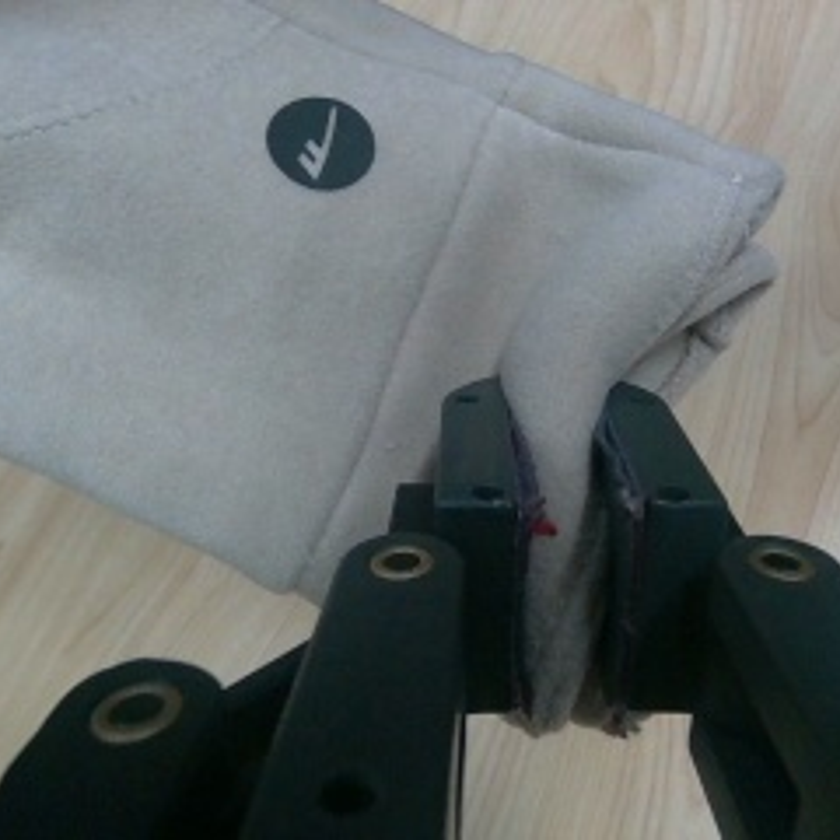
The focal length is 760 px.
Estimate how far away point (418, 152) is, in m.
0.142
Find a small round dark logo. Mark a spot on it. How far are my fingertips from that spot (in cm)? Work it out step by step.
Where the fingertips would meet: pixel (540, 471), depth ~ 11.4 cm
Small round dark logo: pixel (320, 134), depth ~ 14.4 cm
Forward = object depth - fingertip depth = 14.4 - 11.4 = 3.0 cm
Right of the fingertips ~ -3.9 cm
Down from the fingertips ~ -6.2 cm
Total distance = sqrt(forward**2 + right**2 + down**2) = sqrt(3.0**2 + (-3.9)**2 + (-6.2)**2) = 7.9 cm
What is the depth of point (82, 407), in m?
0.121
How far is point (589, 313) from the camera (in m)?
0.111
